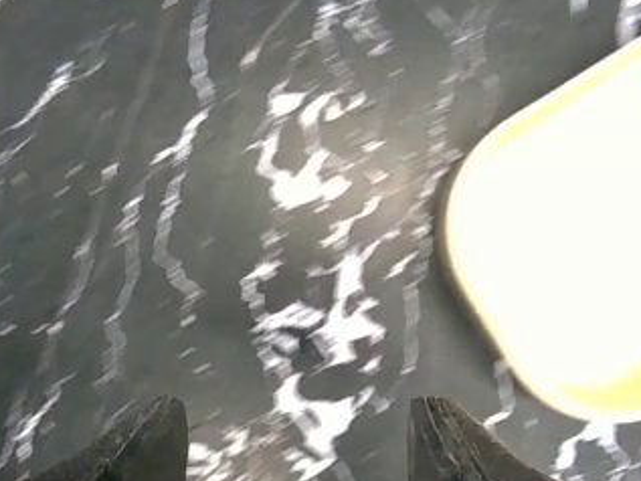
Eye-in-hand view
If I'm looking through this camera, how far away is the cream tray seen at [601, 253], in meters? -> 0.278 meters.
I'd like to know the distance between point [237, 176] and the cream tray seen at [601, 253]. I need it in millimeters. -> 131 millimeters.
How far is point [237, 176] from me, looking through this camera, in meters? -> 0.284 meters.
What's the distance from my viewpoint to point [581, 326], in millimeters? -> 278 millimeters.
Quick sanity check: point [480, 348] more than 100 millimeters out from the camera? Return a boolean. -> True
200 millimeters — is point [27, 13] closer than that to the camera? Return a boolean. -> False
